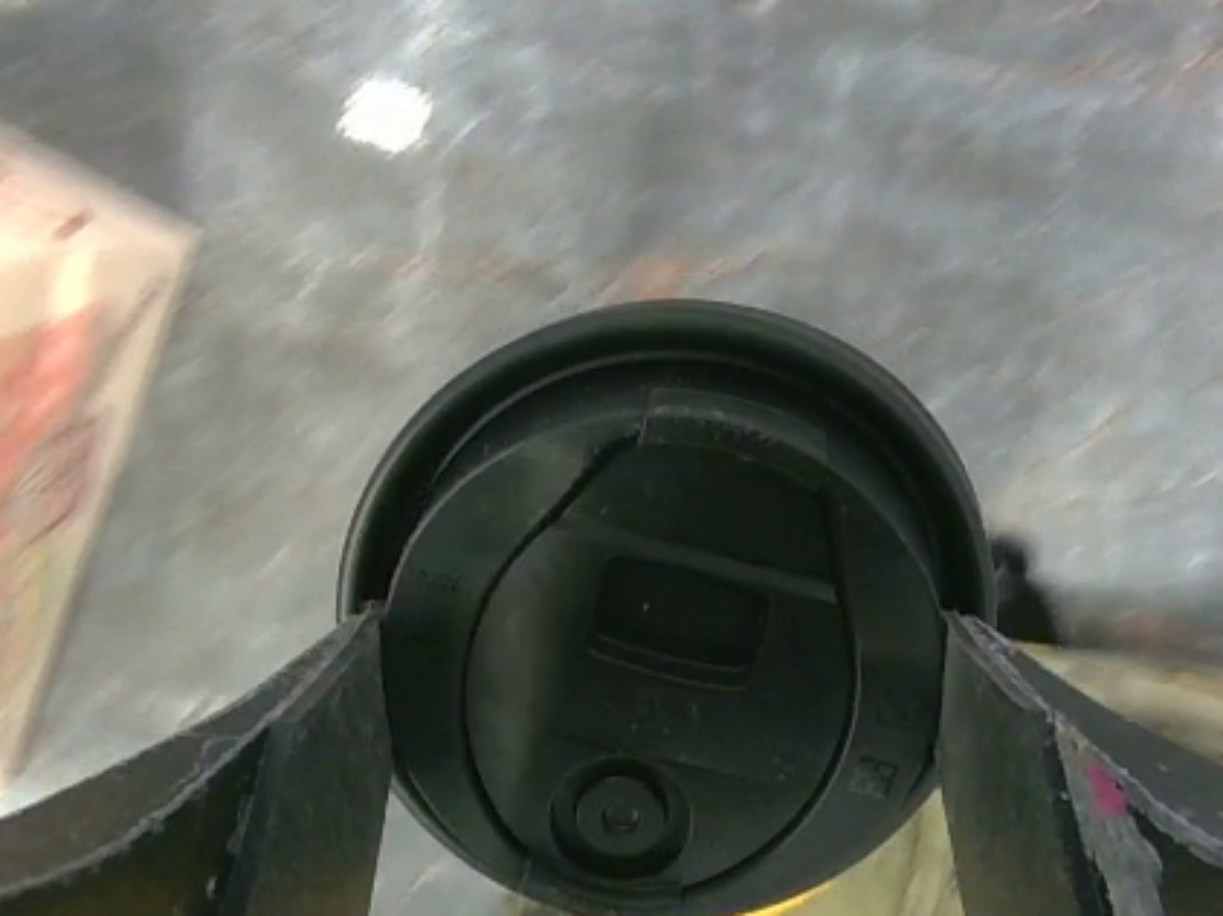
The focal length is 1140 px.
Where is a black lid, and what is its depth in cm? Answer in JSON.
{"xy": [665, 546], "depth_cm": 14.2}
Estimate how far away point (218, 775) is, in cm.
9.3
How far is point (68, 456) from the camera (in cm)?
31.2
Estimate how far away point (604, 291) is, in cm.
30.5
